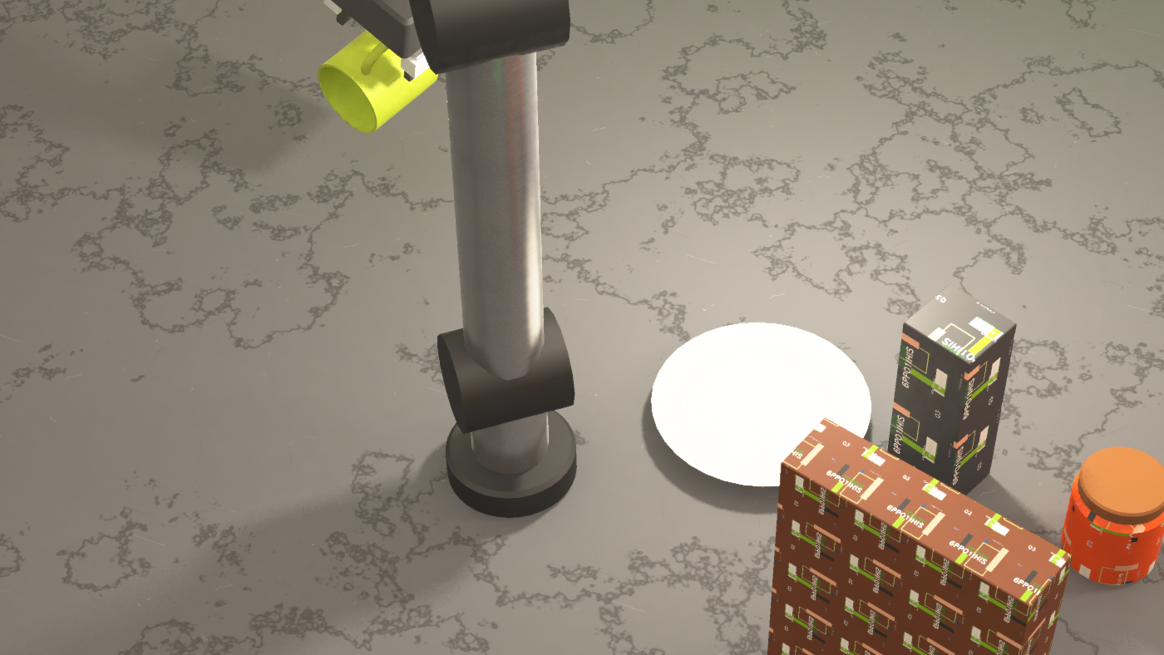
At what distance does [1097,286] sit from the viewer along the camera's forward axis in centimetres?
207.3

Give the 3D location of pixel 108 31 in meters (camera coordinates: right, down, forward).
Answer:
(-0.522, -0.327, 2.378)

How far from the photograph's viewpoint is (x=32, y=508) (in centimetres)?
191.1

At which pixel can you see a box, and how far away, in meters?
(951,388), 1.780 meters

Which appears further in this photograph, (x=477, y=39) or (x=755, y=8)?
(x=755, y=8)

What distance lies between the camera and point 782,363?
200.2 centimetres

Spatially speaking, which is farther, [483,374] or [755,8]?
[755,8]

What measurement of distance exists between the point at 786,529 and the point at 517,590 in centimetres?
30.9

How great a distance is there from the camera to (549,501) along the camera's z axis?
1.89 metres

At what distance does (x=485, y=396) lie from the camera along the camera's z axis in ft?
5.87

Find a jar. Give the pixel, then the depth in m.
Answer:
(1116, 516), 1.763 m

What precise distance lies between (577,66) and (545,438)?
1.899 ft

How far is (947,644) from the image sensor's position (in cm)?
157.5

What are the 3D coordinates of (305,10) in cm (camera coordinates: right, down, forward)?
(-30.7, -35.2, 239.6)

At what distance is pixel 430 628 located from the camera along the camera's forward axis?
1812mm

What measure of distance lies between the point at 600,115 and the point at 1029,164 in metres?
0.45

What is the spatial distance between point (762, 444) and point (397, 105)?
0.50m

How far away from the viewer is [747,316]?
80.93 inches

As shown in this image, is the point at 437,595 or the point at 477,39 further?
the point at 437,595
